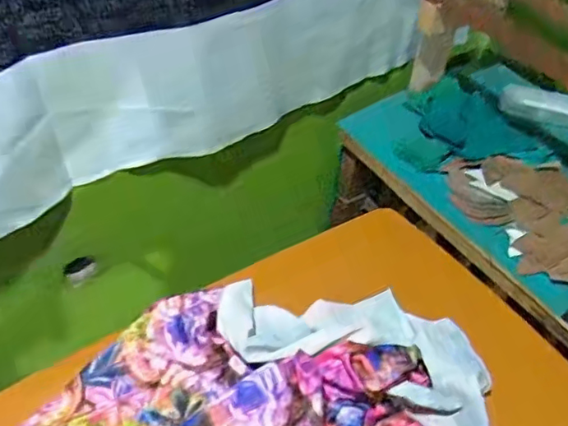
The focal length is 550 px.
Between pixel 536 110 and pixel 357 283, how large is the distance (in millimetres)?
519

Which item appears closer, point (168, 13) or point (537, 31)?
point (168, 13)

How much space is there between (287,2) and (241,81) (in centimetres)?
14.5

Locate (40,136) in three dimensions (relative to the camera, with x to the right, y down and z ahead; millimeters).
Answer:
(-324, -101, 760)

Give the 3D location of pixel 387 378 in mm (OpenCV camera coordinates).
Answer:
(96, 154, 511)

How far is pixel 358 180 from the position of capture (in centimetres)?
117.4

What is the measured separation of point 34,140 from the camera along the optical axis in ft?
2.485

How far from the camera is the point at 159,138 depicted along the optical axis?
894mm

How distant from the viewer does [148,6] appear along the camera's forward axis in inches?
28.25

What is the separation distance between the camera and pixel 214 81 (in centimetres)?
87.7

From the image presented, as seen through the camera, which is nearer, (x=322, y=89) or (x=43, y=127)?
(x=43, y=127)

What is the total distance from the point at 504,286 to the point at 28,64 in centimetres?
72.6

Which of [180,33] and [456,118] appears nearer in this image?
[180,33]

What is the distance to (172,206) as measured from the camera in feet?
3.545

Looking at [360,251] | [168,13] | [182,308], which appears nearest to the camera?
[182,308]

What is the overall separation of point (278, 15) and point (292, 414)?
0.611 m

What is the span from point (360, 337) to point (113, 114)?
49.4cm

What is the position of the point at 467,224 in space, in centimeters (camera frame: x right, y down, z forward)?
(29.5, 1.8, 87.6)

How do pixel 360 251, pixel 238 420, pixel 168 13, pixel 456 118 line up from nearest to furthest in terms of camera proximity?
1. pixel 238 420
2. pixel 168 13
3. pixel 360 251
4. pixel 456 118

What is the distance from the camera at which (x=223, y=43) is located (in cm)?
84.0

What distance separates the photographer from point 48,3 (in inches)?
25.86

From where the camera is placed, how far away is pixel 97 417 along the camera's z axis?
0.523 metres

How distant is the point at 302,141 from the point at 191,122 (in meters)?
0.255
